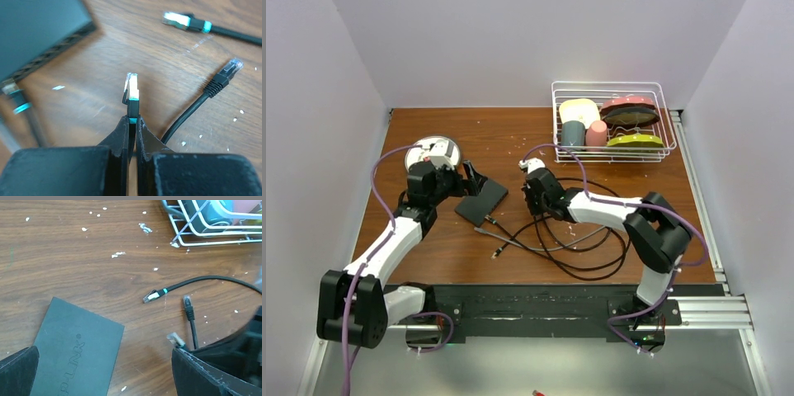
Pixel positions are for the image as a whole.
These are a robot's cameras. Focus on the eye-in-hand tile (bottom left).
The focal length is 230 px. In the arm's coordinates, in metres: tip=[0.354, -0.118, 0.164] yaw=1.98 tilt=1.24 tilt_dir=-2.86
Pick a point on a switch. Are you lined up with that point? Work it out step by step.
Switch: pixel (71, 378)
Spot straight below the gripper: (68, 374)
Gap right in the image ≈ 0.004 m
Gap up in the image ≈ -0.003 m
Image right, in the arm's axes = (cos(yaw), sin(yaw)) = (cos(1.98), sin(1.98)) = (-0.398, 0.917)
Image up, in the arm's axes = (-sin(yaw), cos(yaw)) = (-0.917, -0.398)
Move = gap right · image right + gap up · image up = 0.004 · (-0.398, 0.917) + (-0.003) · (-0.917, -0.398) = (0.001, 0.005) m
Goal = tip + move = (0.354, -0.118) + (0.001, 0.005) = (0.355, -0.113) m
Distance to move = √(0.001² + 0.005²) = 0.005 m
Lined up (within 0.02 m)? 0.005 < 0.02, so yes
